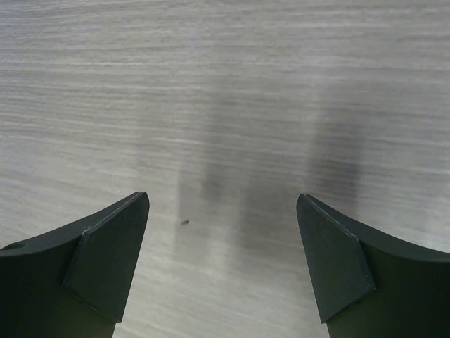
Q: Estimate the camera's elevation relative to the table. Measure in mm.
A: 166 mm.
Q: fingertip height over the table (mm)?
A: 26 mm.
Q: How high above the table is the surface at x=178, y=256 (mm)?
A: 0 mm.
